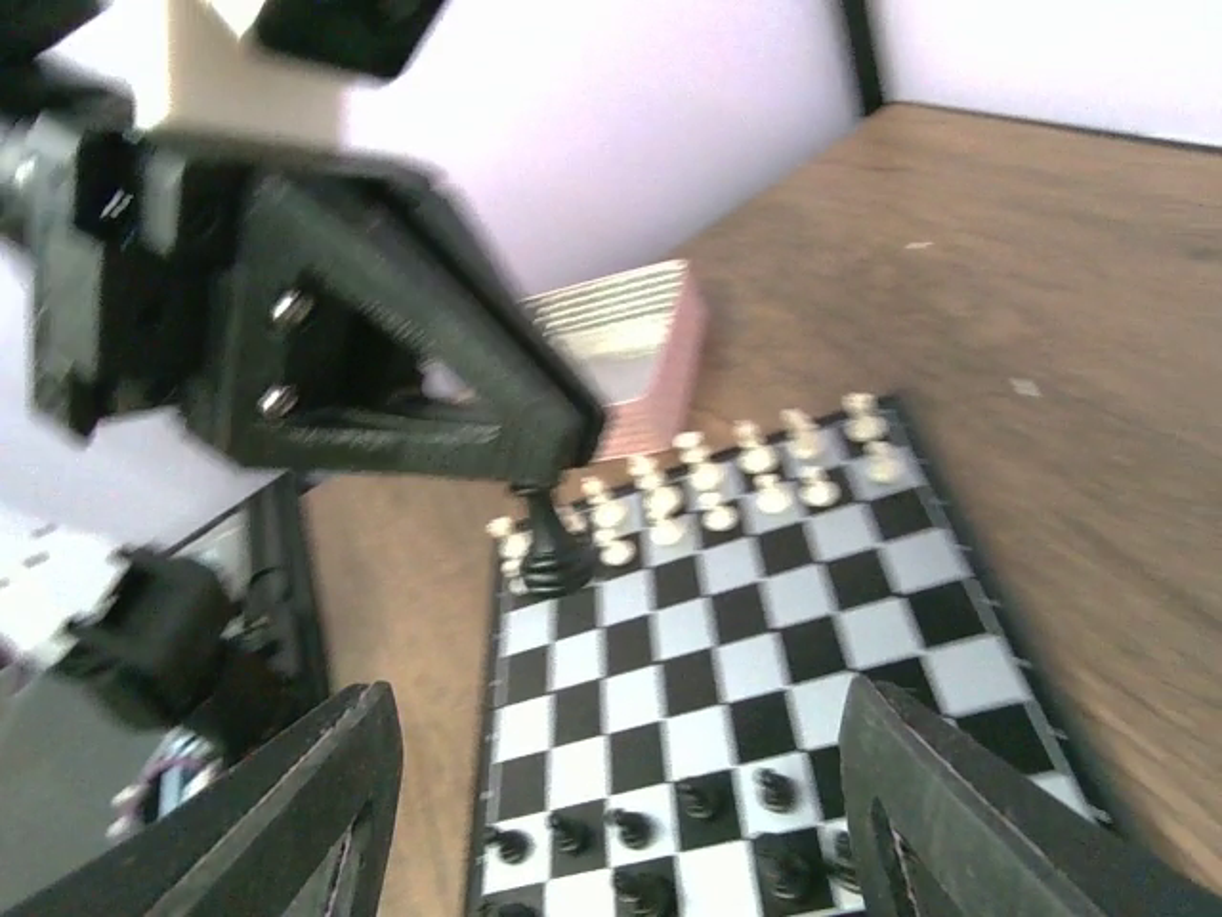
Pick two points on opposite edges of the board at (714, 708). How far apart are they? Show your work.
Physical span ≈ 27.7 cm
Edges: (477, 790), (1013, 606)
Apparent span = sqrt((1013 - 477)^2 + (790 - 606)^2) = 567 px
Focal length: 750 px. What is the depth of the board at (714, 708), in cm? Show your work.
Depth = focal length * physical span / apparent span = 750 * 27.7 / 567 = 36.6 cm
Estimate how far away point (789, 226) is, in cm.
66.9
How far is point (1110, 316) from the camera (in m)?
0.45
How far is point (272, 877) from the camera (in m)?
0.07
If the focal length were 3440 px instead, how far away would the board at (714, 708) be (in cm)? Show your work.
Depth = focal length * physical span / apparent span = 3440 * 27.7 / 567 = 168.1 cm
